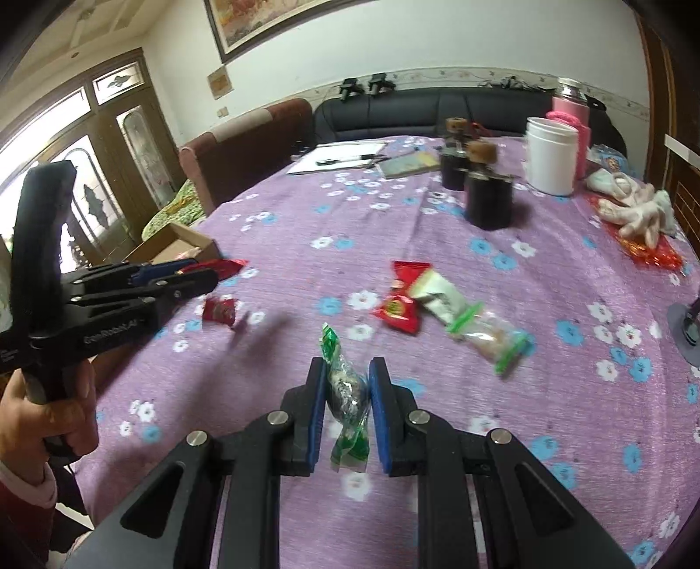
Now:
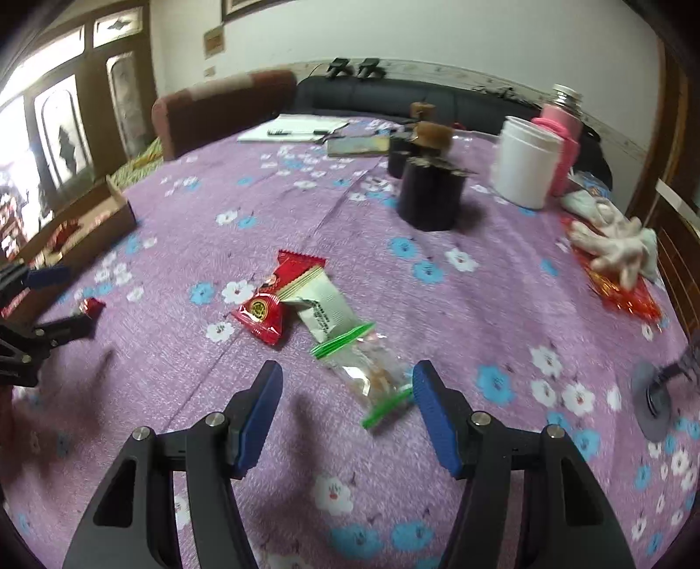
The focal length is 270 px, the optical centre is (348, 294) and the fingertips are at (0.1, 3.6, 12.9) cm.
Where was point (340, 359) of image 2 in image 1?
[469, 329]
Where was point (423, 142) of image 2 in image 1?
[476, 159]
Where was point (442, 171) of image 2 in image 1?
[497, 181]
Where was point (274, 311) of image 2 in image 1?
[409, 307]
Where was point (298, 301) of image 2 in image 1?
[426, 296]
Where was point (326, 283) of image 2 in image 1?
[442, 280]
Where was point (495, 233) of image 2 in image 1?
[543, 223]
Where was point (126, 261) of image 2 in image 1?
[229, 292]
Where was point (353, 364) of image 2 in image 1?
[480, 331]
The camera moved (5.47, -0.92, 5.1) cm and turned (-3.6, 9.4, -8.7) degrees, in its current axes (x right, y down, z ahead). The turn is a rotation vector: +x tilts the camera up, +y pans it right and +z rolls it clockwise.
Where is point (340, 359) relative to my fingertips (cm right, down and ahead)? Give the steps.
Same point in image 1: (469, 329)
Lens distortion: too large to triangulate
Estimated depth: about 13.4 cm
Right of the camera = (x - centre x) * depth / focal length = (340 - 348) * 13.4 / 270 = -0.4 cm
Down from the camera = (y - centre y) * depth / focal length = (359 - 294) * 13.4 / 270 = 3.2 cm
From the fingertips = (right, down, depth) - fingertips = (-0.4, 3.2, 13.4) - (0.1, 3.6, 12.9) = (-0.5, -0.4, 0.5) cm
Between the fingers? maybe
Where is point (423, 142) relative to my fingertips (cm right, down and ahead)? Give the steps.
Same point in image 1: (476, 159)
Lens distortion: too large to triangulate
Estimated depth: about 20.1 cm
Right of the camera: about 6.5 cm
Down from the camera: about -13.2 cm
From the fingertips = (right, down, depth) - fingertips = (6.5, -13.2, 20.1) - (0.1, 3.6, 12.9) = (6.4, -16.8, 7.2) cm
Between the fingers? no
